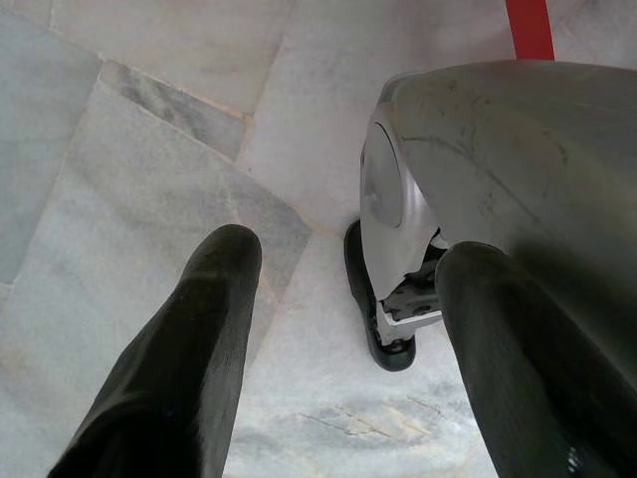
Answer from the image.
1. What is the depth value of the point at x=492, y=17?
roughly 0.513 m
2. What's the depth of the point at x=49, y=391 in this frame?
roughly 0.561 m
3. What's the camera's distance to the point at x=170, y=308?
roughly 0.065 m
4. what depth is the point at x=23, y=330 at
roughly 0.553 m
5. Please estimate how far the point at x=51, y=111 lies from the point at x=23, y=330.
roughly 0.302 m
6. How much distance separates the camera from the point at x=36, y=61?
roughly 0.522 m
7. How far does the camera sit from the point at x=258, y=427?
roughly 0.564 m
